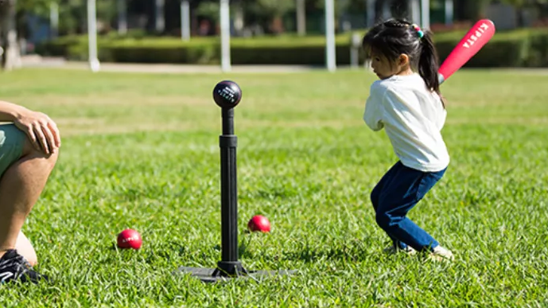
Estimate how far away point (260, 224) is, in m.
5.719
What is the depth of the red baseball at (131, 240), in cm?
521.9
